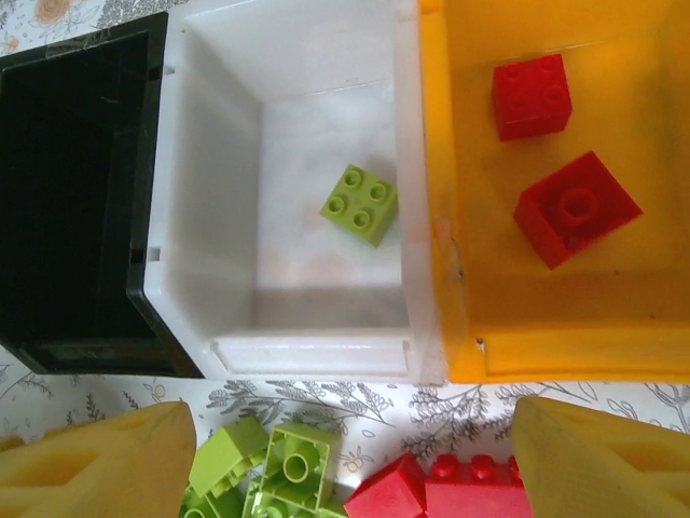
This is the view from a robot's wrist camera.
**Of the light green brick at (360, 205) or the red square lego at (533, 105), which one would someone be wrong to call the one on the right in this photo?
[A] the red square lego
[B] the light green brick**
B

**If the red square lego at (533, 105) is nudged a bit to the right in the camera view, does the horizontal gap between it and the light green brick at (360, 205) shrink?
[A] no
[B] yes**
A

